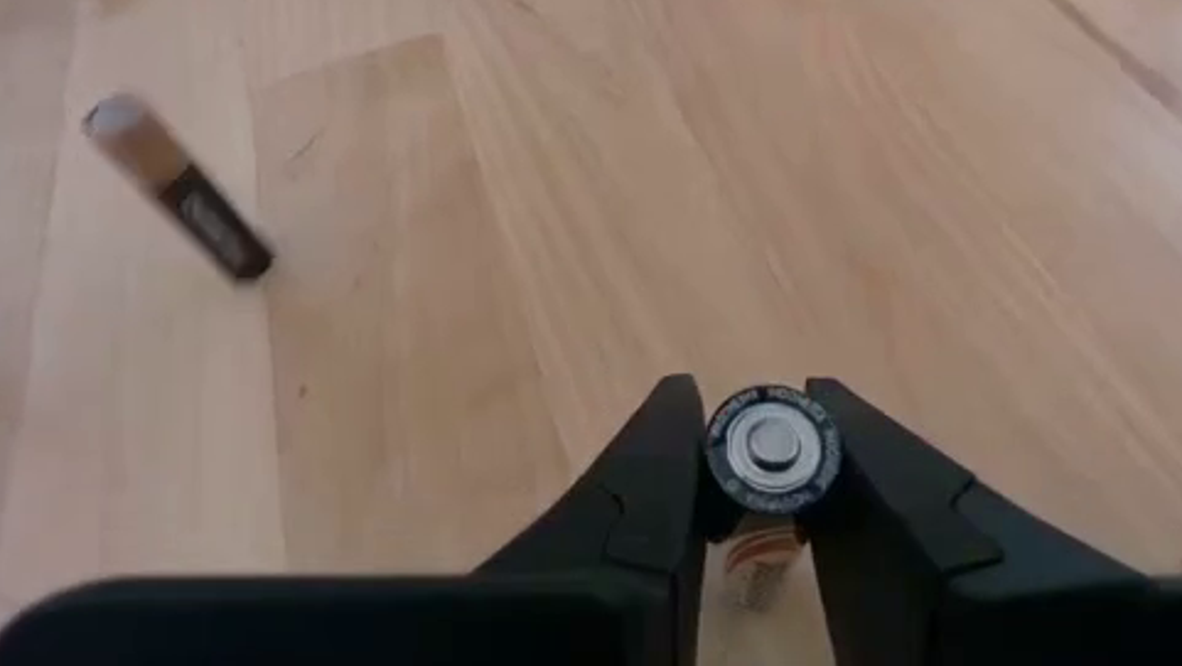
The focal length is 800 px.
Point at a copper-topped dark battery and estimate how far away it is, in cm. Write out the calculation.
Location: (124, 124)
Endpoints: (101, 102), (256, 276)
Size in the image = √((256 - 101)² + (276 - 102)²) = 233 px
Physical size ≈ 4.1 cm
Distance from the camera = focal length · physical size / size in the image = 800 · 4.1 / 233 = 14.1 cm
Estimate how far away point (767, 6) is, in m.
0.196
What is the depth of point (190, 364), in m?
0.149
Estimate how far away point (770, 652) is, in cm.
11.2
